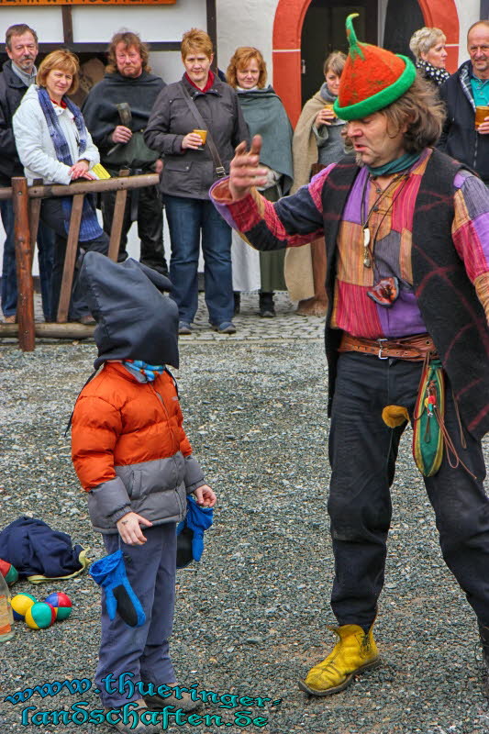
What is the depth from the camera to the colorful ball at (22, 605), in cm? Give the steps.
Edge pixels: (22, 593), (22, 620)
Physical size across the view ≈ 10.0 cm
Size in pixels = 620 - 593 = 27 px
Focal length ≈ 2060 px
Depth = focal length × physical size / size in pixels = 2060 × 10.0 / 27 = 763.0 cm
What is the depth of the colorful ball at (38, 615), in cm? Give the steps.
Edge pixels: (24, 615), (55, 615)
Physical size across the view ≈ 11.0 cm
Size in pixels = 55 - 24 = 31 px
Depth = focal length × physical size / size in pixels = 2060 × 11.0 / 31 = 731.0 cm
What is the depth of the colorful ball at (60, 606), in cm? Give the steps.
Edge pixels: (52, 592), (67, 618)
Physical size across the view ≈ 10.9 cm
Size in pixels = √((67 - 52)² + (618 - 592)²) = 30 px
Depth = focal length × physical size / size in pixels = 2060 × 10.9 / 30 = 748.5 cm
